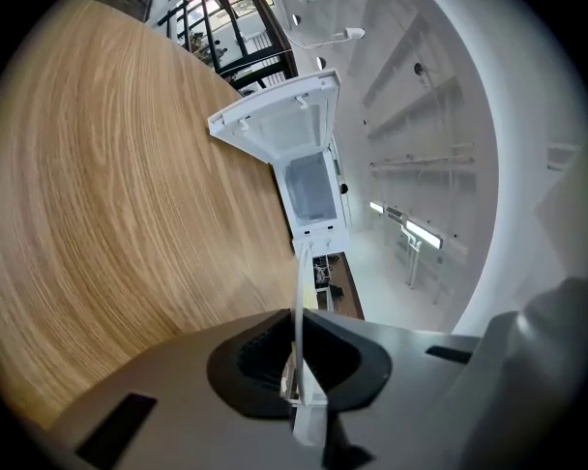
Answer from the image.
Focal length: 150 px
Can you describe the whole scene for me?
A wide-angle view looks across a wood-grain surface towards a white, box-shaped appliance with its door hanging open. The room behind has white walls and a ceiling with bright light fixtures, and there is a black metal frame near the top of the photo. A gripper with dark parts fills the bottom edge.
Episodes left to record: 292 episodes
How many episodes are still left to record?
There are 292 episodes left to record.
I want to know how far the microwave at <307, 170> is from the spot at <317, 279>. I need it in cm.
317 centimetres
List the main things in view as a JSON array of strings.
["wood-grain surface", "white box-shaped appliance with an open door", "black metal frame", "ceiling lights", "white walls and ceiling", "gripper"]
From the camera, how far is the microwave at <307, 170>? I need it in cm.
60 centimetres
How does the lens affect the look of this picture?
The picture has strong fisheye distortion, with curved lines and dark corners.
